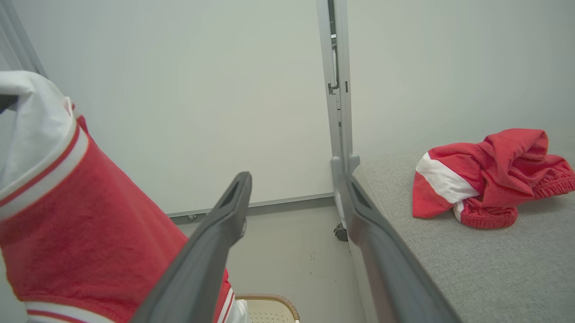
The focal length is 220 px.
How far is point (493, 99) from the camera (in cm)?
71.4
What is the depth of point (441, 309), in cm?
5.2
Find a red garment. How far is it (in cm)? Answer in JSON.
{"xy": [478, 178], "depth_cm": 27.7}
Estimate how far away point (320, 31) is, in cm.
66.7
